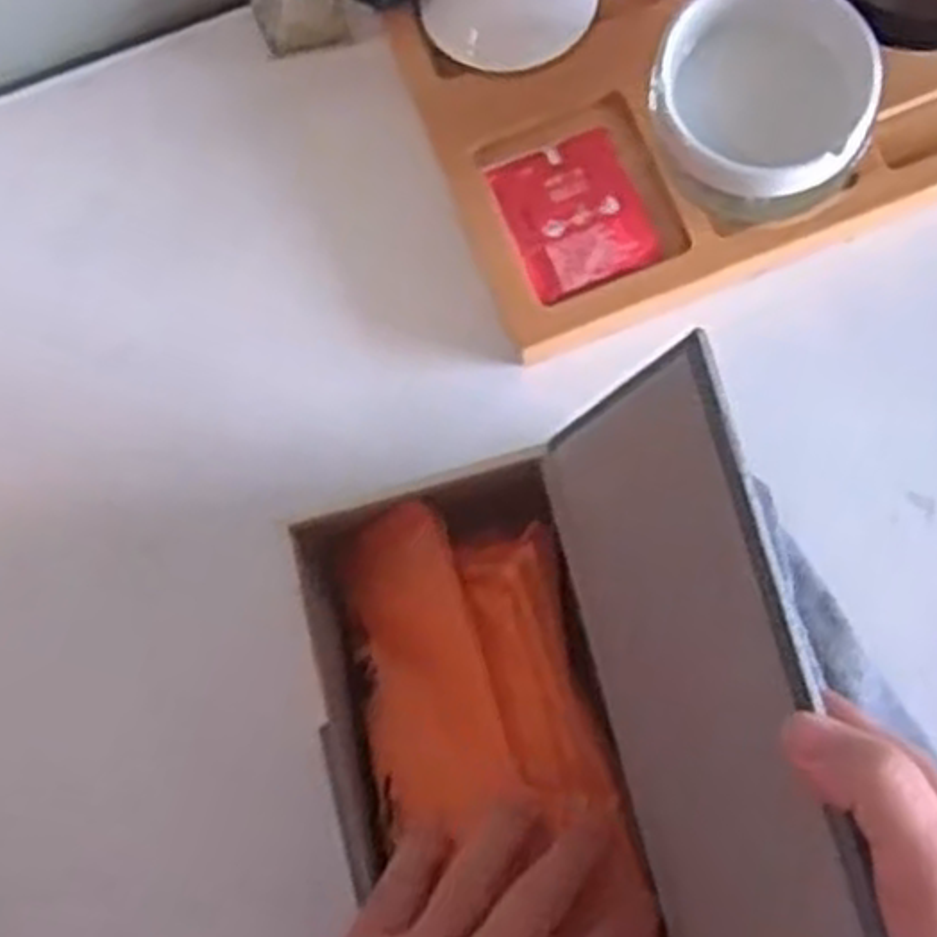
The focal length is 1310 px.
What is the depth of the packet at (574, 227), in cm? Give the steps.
Opposite edges: (548, 146), (605, 284)
Actual span ≈ 7.2 cm
Span in the image = √((605 − 548)² + (284 − 146)²) = 149 px
Depth = focal length × actual span / span in the image = 1310 × 7.2 / 149 = 63.3 cm
